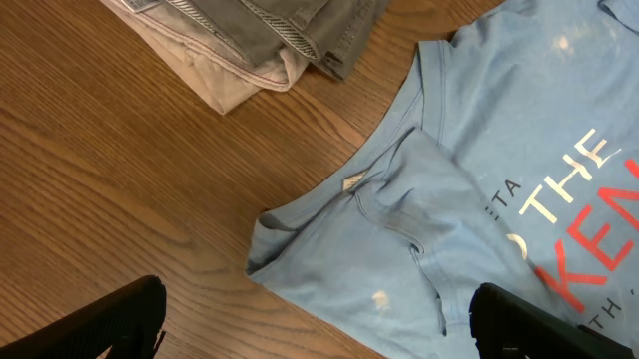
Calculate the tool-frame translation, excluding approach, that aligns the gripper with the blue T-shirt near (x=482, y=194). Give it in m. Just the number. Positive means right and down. (0.140, 0.062)
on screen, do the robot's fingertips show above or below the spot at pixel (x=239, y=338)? Above.
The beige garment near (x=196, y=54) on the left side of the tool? Yes.
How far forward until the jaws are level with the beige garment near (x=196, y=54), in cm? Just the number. 19.5
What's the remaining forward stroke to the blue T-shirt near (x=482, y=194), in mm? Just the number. 174
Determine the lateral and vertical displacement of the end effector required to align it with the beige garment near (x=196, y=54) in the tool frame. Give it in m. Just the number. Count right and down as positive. (-0.096, -0.050)
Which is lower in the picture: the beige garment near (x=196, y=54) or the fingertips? The fingertips.
